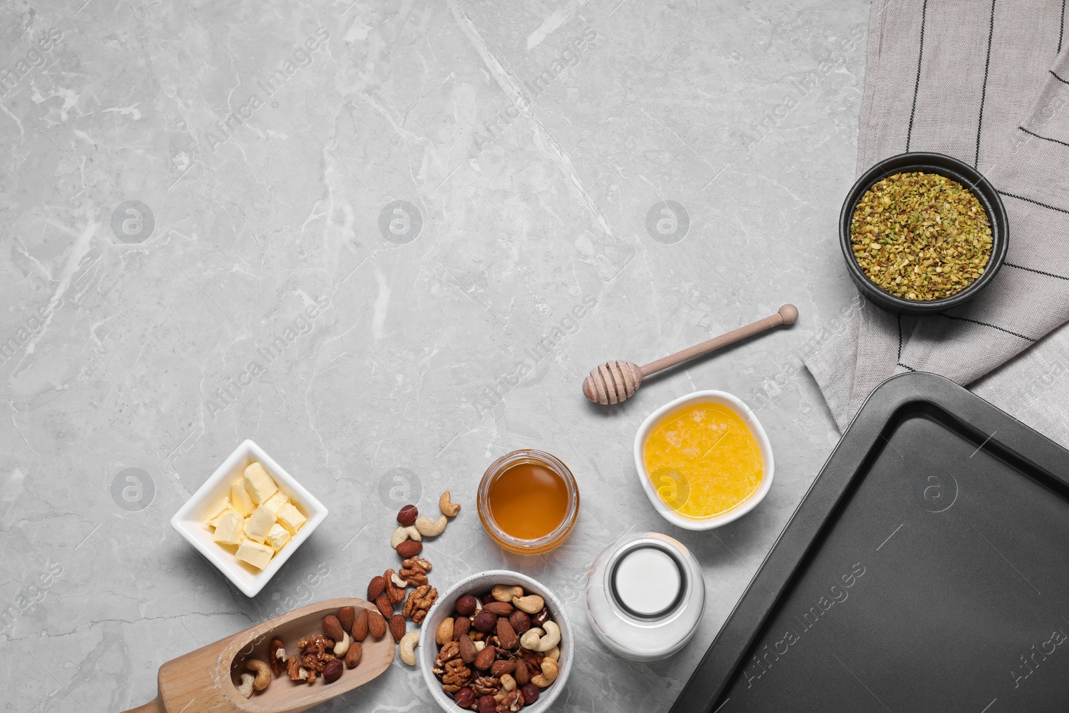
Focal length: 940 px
(1) Wider than 20 centimeters? I mean the ground pistachio near (921, 235). (yes/no)
Solution: No
(2) Wider than 20 centimeters? I mean the black ceramic bowl near (949, 172). (yes/no)
Solution: No
(3) Wider than 18 centimeters? I mean the white bowl of melted butter near (703, 460). (yes/no)
Solution: No
(4) Wider than 4.7 centimeters? I mean the white square bowl near (220, 490). (yes/no)
Solution: Yes
